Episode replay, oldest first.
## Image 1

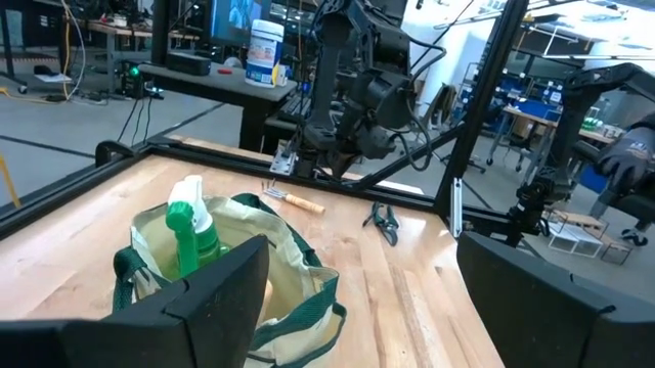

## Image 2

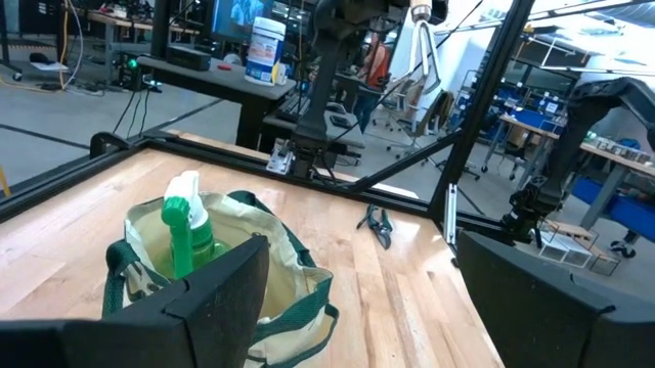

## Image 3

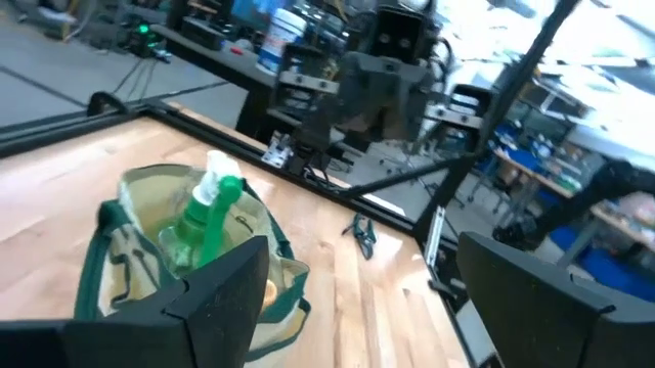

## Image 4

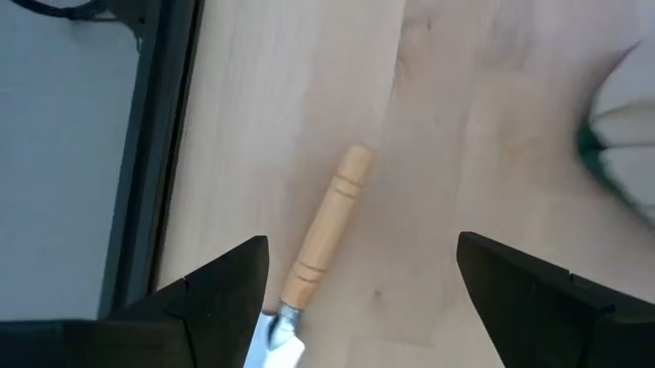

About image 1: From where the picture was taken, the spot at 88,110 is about 3.563 meters away.
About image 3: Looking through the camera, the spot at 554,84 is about 4.756 meters away.
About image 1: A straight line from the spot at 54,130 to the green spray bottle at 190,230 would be 3.586 meters long.
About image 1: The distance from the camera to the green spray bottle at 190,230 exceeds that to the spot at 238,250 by 0.115 meters.
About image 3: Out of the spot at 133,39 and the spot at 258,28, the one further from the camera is the spot at 133,39.
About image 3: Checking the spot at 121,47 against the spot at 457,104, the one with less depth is the spot at 457,104.
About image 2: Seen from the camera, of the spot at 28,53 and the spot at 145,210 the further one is the spot at 28,53.
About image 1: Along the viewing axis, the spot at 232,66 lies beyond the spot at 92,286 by 1.011 meters.
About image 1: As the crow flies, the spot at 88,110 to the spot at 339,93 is 3.880 meters.
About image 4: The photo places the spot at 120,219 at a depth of 0.160 meters.
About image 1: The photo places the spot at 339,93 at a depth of 0.791 meters.
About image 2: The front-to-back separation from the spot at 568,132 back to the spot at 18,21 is 2.829 meters.
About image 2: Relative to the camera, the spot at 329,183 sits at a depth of 0.834 meters.
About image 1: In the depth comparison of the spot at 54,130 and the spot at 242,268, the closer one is the spot at 242,268.
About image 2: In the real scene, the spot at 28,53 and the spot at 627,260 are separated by 7.023 meters, point to point.
